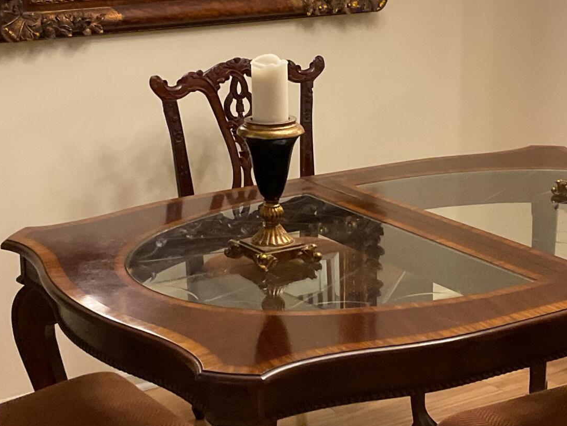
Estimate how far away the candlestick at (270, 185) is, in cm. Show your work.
Endpoints: (247, 119), (270, 266)
Real size ≈ 30.6 cm
Size in the image = √((270 − 247)² + (266 − 119)²) = 149 px
Focal length ≈ 1310 px
Depth = focal length × real size / size in the image = 1310 × 30.6 / 149 = 269.0 cm
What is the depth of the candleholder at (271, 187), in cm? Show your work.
Endpoints: (247, 120), (270, 267)
Real size ≈ 30.7 cm
Size in the image = √((270 − 247)² + (267 − 120)²) = 149 px
Depth = focal length × real size / size in the image = 1310 × 30.7 / 149 = 269.9 cm
